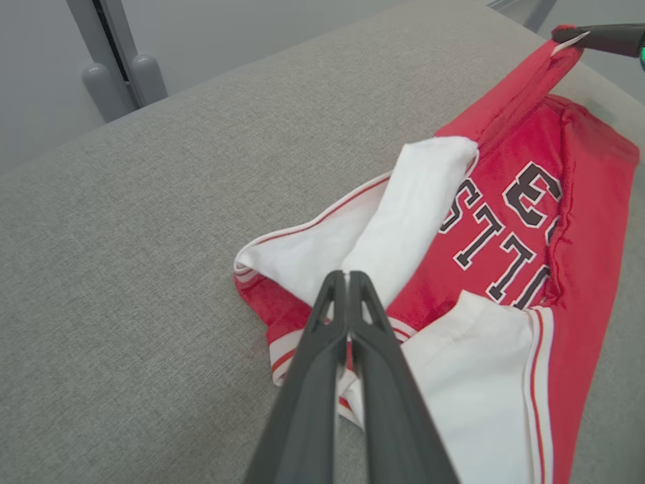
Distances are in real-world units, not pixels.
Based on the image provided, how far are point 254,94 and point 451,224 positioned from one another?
21.9cm

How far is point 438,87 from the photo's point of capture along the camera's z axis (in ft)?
1.197

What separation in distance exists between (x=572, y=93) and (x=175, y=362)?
565 mm

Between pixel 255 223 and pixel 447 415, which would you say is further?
pixel 255 223

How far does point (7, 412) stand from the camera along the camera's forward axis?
0.166m

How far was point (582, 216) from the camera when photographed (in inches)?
10.59

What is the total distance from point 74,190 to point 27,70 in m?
0.342

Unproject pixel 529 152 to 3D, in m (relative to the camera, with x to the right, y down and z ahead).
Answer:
(0.203, -0.089, 0.305)

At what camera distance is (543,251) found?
0.821ft

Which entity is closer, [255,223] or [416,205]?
[416,205]

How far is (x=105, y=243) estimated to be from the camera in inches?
8.73

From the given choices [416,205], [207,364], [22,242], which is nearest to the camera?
[416,205]

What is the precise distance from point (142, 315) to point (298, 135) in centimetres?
18.4

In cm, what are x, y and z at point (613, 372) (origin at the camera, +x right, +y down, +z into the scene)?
(22.1, 10.0, 21.8)

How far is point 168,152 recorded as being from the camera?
0.887ft

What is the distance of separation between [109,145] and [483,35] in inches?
19.81

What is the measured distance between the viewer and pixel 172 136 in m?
0.282

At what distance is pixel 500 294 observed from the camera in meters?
0.227

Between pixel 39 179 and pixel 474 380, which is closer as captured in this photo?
pixel 474 380

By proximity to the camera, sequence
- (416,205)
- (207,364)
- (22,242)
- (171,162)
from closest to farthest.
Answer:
1. (416,205)
2. (207,364)
3. (22,242)
4. (171,162)

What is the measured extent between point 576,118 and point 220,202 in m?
0.377

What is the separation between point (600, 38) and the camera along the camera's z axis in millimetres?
284

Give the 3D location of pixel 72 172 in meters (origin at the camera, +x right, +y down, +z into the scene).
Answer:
(-0.184, -0.051, 0.257)
